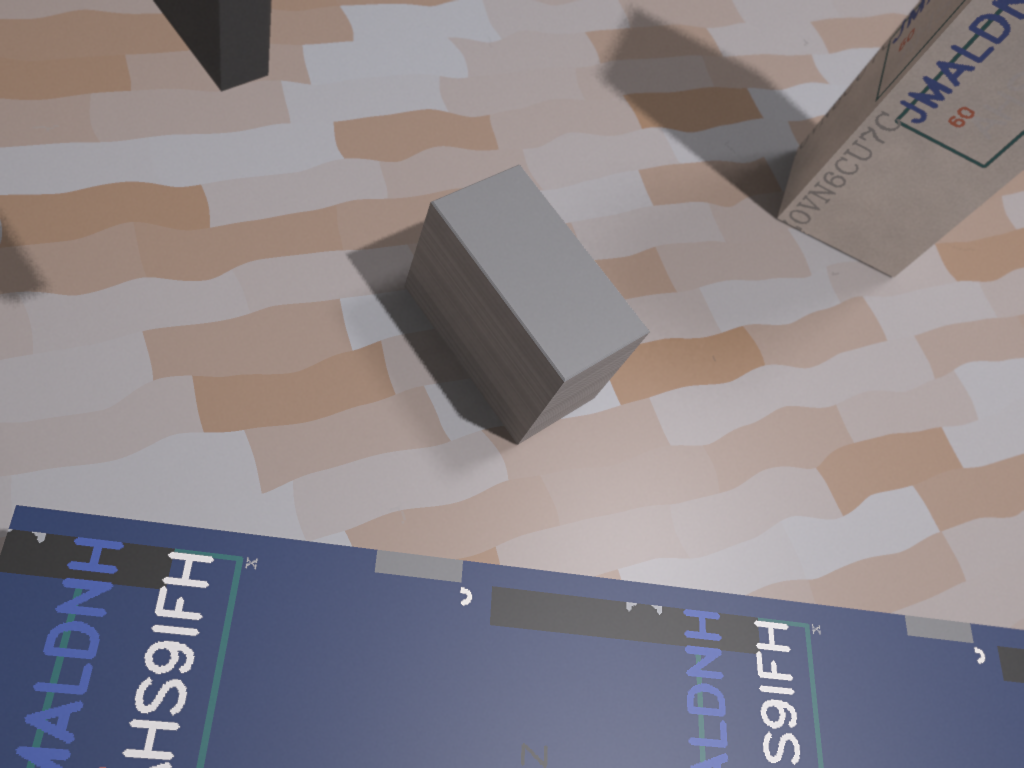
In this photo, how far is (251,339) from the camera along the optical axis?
0.773 ft

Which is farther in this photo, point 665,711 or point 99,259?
point 99,259

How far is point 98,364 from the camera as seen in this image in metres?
0.222

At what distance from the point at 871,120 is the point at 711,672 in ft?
0.552

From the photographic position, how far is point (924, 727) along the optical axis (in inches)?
8.05

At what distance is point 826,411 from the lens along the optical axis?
277 millimetres

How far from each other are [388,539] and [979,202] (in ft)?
0.670

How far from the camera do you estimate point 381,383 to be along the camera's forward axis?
0.788ft

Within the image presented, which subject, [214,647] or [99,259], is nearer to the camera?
[214,647]

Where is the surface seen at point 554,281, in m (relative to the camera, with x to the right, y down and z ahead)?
(0.010, -0.025, 0.219)

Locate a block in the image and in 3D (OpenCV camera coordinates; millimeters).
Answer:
(520,301), at (2, -20, 214)

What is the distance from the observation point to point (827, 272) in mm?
303

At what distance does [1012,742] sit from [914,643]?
0.031m

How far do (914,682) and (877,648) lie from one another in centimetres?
1.1

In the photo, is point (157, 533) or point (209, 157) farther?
point (209, 157)

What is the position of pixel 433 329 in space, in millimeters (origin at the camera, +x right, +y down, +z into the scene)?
(-22, -15, 252)

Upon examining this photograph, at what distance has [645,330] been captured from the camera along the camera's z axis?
0.220 meters

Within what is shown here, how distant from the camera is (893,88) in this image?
0.828 feet
